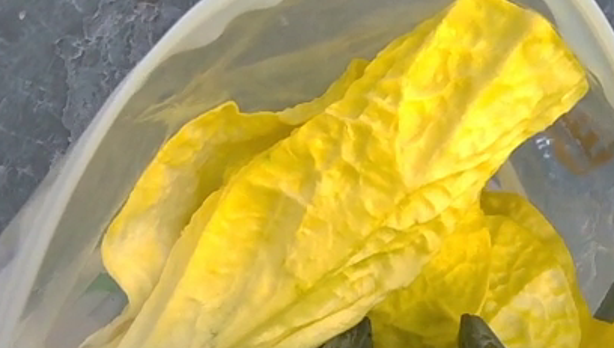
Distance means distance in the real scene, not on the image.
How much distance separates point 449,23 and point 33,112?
0.754ft

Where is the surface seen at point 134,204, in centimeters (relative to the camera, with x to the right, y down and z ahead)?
(-3.1, 0.6, 12.9)

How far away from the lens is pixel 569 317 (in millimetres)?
144

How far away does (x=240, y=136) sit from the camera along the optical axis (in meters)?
0.133

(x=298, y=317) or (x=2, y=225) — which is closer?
(x=298, y=317)

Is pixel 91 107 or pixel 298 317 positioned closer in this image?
pixel 298 317

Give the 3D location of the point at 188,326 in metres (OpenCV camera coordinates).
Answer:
(-0.021, 0.027, 0.119)

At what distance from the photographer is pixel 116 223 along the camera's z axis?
0.427 ft

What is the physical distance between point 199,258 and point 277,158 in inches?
0.89

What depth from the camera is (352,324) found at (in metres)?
0.124

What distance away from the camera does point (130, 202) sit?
12.9cm

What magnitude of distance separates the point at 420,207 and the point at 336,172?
0.055ft

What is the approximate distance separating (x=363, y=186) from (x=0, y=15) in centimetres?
24.0

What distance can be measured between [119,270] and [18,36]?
0.683ft

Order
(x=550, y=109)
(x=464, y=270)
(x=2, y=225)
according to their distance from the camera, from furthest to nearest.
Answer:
(x=2, y=225), (x=464, y=270), (x=550, y=109)

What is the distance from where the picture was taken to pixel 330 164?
11.8 centimetres

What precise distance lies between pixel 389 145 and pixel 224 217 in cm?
3.2

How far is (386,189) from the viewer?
11.7 cm

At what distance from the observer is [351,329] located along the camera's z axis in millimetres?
128

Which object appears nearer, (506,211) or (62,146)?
(506,211)

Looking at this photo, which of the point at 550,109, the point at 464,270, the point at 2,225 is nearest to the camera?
the point at 550,109

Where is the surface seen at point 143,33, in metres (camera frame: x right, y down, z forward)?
(-0.070, -0.061, 0.313)

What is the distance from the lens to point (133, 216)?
0.425 feet
